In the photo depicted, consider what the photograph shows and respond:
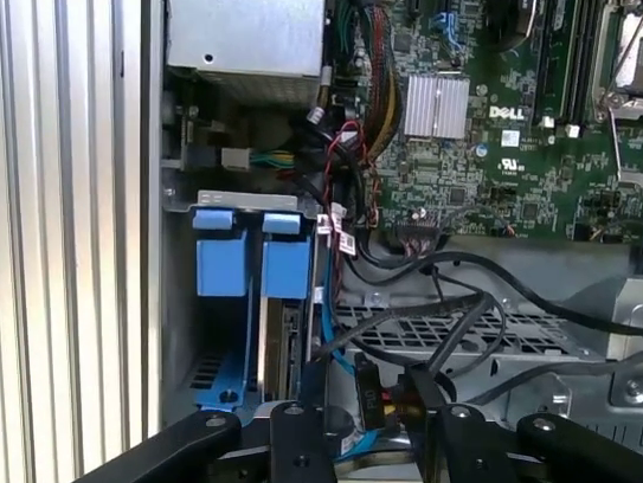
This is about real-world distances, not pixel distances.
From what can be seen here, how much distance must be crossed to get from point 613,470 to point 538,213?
0.30 meters

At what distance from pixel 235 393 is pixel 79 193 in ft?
0.69

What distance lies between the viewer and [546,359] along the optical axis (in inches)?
11.31

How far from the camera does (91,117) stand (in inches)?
13.87

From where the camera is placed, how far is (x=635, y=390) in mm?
294

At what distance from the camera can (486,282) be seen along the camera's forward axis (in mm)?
375

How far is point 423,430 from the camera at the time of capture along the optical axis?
0.388 ft

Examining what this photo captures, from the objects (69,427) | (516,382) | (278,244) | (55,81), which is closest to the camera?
(278,244)

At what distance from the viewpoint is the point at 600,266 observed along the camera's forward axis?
377 mm

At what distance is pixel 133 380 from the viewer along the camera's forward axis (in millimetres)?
386

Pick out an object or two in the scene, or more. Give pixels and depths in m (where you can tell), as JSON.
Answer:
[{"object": "black plug", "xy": [379, 404], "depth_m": 0.163}, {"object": "green motherboard", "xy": [518, 101], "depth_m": 0.339}, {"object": "perforated grey cage", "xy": [448, 333]}, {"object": "thin blue cable", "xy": [327, 317]}]

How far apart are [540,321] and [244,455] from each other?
306mm

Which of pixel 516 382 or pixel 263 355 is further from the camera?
pixel 516 382

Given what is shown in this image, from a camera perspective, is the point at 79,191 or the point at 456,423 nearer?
the point at 456,423

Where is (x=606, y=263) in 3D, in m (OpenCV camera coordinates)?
(0.233, 0.018, 0.377)

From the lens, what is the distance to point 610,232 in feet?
1.18

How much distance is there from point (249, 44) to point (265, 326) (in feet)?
0.41

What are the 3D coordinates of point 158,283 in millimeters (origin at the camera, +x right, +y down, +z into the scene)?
(-70, 18, 202)
